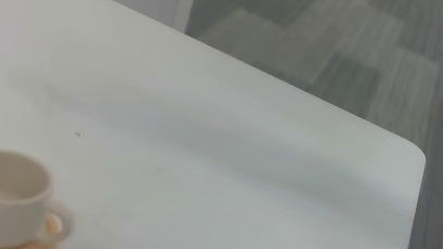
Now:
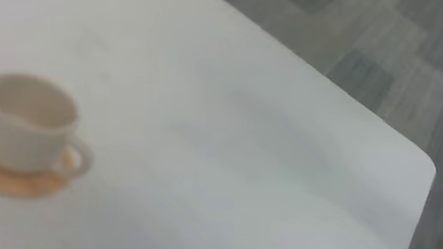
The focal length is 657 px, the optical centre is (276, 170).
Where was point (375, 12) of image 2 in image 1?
[349, 12]
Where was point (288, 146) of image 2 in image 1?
[271, 165]
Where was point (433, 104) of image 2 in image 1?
[425, 90]
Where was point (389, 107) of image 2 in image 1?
[380, 103]
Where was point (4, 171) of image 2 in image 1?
out of view
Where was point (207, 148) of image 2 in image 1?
[190, 184]
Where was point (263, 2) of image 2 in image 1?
[237, 26]
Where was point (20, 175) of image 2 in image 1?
out of view
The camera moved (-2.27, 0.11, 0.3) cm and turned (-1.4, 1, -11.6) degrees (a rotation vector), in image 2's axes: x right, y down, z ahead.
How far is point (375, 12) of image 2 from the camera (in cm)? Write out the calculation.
Same point in image 1: (349, 12)
Lens distortion: small
Without the rotation = (349, 12) rotated by (1.4, -1, 11.6) degrees = (370, 12)
Shift in x = 370 − 375 = -5 px, too small to triangulate
Depth by eye ≈ 315.9 cm
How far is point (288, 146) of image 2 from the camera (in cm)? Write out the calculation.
Same point in image 1: (271, 165)
Lens distortion: small
Without the rotation = (271, 165) rotated by (1.4, -1, 11.6) degrees = (262, 147)
Shift in x = 262 − 288 = -26 px
Pixels from centre = 262 − 276 = -14 px
Depth = (focal length × move right − pixels from centre × move ahead) ÷ shift = (657 × (-2.27) − (-14) × 0.3) ÷ (-26) = (-1491.39 − (-4.2)) ÷ (-26) = -1487.19 ÷ (-26) = 57.2 cm
